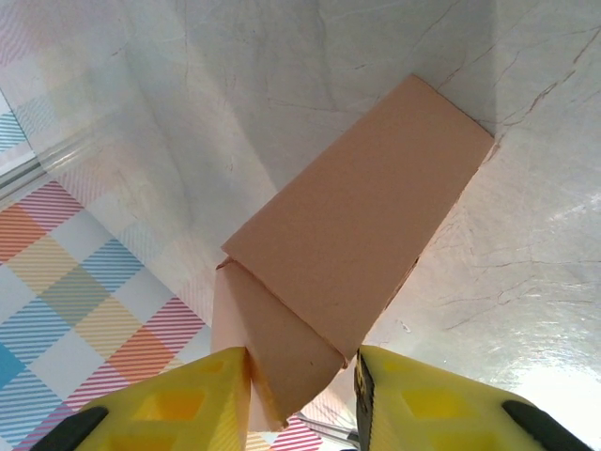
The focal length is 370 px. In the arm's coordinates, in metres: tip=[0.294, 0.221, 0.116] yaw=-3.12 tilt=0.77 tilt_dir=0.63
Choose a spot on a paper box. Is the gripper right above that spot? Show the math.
Paper box: pixel (315, 265)
Where the gripper would land: (302, 365)
Error right in the image ≈ -0.009 m (measured in the arm's xy plane; from this camera angle, the point appears right of the landing spot)
Error up in the image ≈ 0.017 m
Image right, in the arm's axes = (cos(yaw), sin(yaw)) = (cos(-3.12), sin(-3.12)) = (-1.000, -0.022)
Image up, in the arm's axes = (-sin(yaw), cos(yaw)) = (0.022, -1.000)
Move = error right × image right + error up × image up = -0.009 × (-1.000, -0.022) + 0.017 × (0.022, -1.000) = (0.009, -0.017) m
Target = tip + move = (0.294, 0.221) + (0.009, -0.017) = (0.303, 0.204) m
Distance to move = √(0.009² + (-0.017)²) = 0.019 m
Lined up (within 0.02 m)? 0.019 < 0.02, so yes
